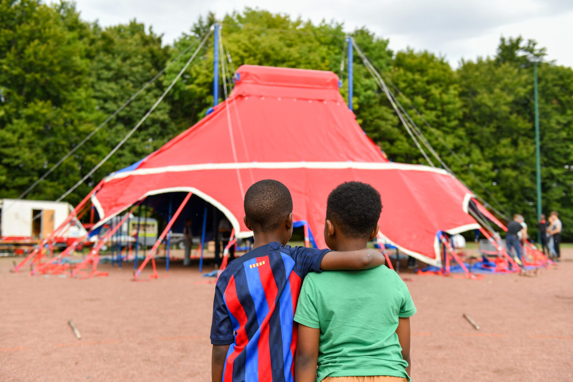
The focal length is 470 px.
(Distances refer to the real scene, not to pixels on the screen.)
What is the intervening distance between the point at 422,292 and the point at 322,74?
6.86 meters

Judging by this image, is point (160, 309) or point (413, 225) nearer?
point (160, 309)

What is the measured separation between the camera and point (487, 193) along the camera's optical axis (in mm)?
26312

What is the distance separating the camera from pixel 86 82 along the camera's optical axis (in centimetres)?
2391

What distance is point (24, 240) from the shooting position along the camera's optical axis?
17.2 m

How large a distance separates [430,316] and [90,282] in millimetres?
6538

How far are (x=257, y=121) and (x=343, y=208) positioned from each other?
10.1m

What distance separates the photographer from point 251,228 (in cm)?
186

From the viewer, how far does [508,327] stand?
17.6ft

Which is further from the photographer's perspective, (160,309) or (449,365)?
(160,309)

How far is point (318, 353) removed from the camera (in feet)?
5.41

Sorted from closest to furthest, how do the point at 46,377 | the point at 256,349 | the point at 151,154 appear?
the point at 256,349 < the point at 46,377 < the point at 151,154

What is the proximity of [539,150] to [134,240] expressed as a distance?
67.3ft

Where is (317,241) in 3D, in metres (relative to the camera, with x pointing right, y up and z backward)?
(0.59, -0.98, -9.00)

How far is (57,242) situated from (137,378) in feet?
52.3

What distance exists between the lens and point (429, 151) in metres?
26.9

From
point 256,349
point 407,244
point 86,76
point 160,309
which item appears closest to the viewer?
point 256,349

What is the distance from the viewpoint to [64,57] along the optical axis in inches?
885

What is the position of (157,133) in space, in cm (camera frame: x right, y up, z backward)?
(-686, 305, -2486)

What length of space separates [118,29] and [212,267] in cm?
2194

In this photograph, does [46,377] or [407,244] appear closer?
[46,377]

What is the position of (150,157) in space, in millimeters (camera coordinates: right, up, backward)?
(-3306, 821, -11383)

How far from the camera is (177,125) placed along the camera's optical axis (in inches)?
1011
